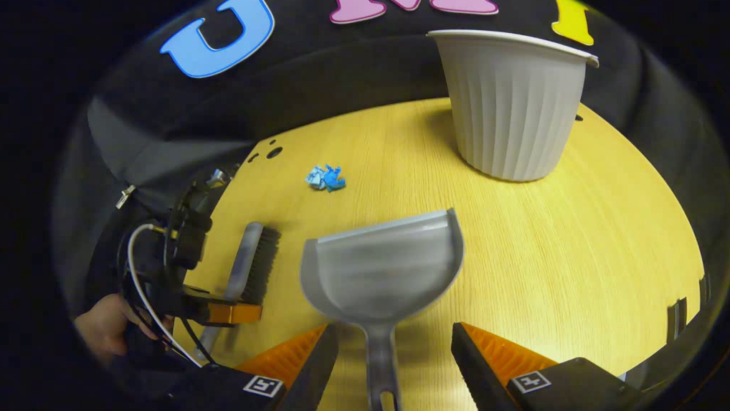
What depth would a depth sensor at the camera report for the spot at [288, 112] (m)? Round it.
Approx. 0.61 meters.
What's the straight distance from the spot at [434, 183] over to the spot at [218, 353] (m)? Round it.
Approx. 0.48 meters.
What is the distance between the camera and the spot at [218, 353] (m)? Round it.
Approx. 0.24 meters.
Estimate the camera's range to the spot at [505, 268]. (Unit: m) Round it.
Approx. 0.21 meters.
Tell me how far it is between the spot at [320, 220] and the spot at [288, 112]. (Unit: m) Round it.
Approx. 0.46 meters.
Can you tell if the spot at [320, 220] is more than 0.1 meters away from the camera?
Yep.
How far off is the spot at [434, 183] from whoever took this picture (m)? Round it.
Approx. 0.34 meters.
